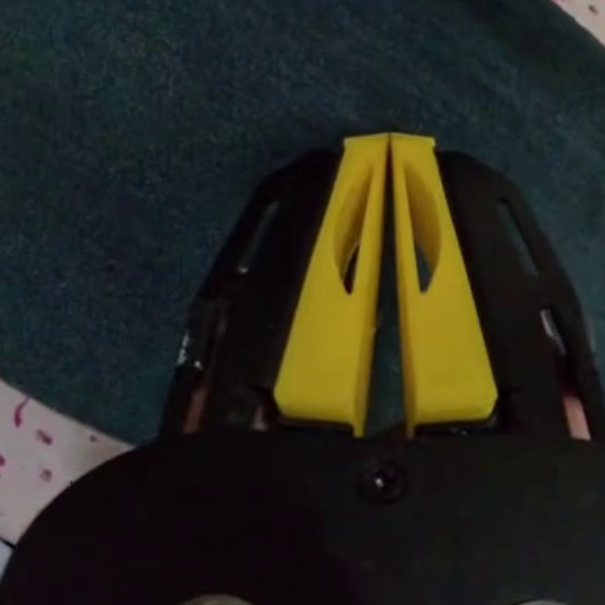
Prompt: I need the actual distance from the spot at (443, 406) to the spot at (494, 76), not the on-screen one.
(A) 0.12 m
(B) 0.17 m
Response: (B)

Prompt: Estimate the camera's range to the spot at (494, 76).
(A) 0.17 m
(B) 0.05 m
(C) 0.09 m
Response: (A)

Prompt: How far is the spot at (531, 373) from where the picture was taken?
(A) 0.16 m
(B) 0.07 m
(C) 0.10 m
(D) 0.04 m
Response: (B)

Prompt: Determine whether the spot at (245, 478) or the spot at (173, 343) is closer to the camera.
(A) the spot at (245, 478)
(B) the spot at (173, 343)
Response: (A)

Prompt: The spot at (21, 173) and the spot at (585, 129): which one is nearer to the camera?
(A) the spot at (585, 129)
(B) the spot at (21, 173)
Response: (B)

